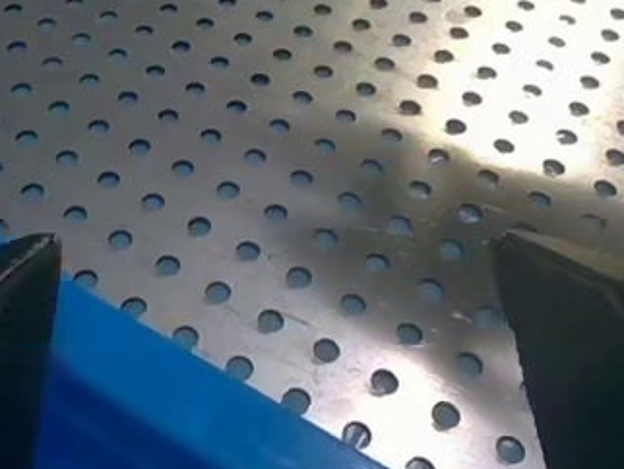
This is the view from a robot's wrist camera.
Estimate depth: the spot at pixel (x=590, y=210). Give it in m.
0.228 meters

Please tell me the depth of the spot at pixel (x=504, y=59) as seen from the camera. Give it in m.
0.266 meters

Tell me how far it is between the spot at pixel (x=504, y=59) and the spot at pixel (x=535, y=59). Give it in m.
0.011 meters

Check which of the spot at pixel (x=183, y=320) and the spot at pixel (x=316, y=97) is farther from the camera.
the spot at pixel (x=316, y=97)

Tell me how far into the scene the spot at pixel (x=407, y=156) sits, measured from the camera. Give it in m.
0.230 meters

